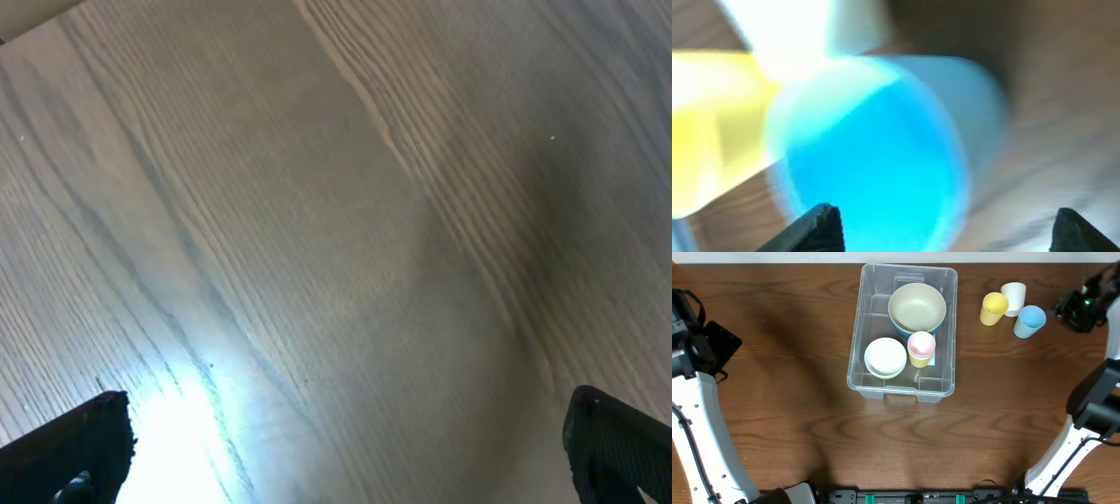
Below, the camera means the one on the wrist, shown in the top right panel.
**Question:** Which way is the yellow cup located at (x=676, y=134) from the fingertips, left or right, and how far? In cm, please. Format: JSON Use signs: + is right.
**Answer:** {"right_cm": -12.8}

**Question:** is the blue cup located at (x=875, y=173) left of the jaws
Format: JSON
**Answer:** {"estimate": true}

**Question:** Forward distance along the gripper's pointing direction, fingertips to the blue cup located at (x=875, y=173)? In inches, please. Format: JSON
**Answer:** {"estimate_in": 3.2}

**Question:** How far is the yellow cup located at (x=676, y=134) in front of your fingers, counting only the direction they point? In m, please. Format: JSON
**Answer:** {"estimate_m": 0.101}

